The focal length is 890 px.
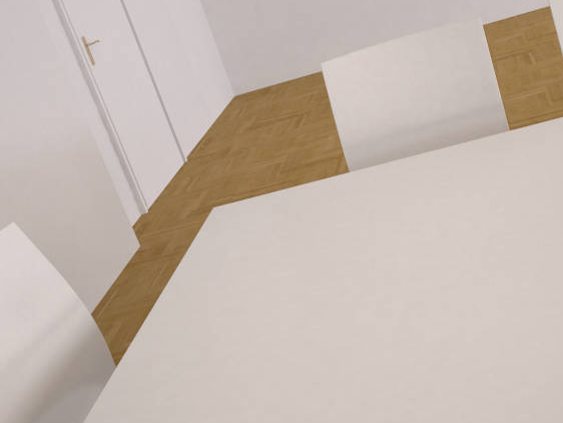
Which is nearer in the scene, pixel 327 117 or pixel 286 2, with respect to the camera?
pixel 327 117

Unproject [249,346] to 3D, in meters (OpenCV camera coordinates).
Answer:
(-0.05, 0.23, 1.55)

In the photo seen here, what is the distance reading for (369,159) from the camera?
2.57 metres

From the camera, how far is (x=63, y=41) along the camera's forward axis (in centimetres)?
466

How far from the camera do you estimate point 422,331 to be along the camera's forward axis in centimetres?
140

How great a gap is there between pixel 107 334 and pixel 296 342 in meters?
2.30

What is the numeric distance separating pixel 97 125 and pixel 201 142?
1.42 metres

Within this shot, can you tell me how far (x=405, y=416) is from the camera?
1207 mm

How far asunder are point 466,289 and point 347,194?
651 mm

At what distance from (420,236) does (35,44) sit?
2799mm

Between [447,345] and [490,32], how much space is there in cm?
543

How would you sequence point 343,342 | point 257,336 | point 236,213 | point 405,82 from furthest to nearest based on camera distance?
point 405,82
point 236,213
point 257,336
point 343,342

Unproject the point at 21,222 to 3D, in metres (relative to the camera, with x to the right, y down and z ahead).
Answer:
(-1.03, 0.04, 3.60)

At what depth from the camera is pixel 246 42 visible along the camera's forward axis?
707 centimetres

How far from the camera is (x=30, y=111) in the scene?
12.7 feet

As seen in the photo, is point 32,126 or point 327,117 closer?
point 32,126

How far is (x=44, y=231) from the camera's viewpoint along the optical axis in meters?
3.74

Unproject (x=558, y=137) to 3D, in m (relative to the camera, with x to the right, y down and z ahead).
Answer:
(0.62, -0.17, 1.97)

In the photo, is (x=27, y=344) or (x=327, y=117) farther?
(x=327, y=117)

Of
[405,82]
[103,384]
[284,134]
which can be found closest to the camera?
[103,384]

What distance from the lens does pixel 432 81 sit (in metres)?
2.50

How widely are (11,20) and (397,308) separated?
2.92m

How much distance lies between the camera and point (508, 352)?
1.26 metres
